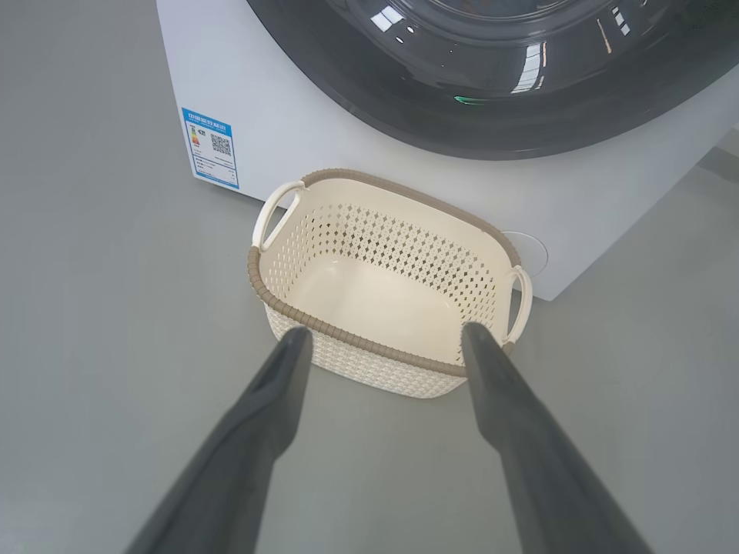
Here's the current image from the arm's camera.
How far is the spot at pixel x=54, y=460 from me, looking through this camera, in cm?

35.3

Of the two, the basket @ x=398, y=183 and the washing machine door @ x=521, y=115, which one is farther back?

basket

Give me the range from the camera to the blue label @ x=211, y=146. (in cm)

50.0

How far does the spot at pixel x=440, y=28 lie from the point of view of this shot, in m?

0.335

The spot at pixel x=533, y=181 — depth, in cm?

41.0

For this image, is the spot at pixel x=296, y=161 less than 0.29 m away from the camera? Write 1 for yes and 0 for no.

0

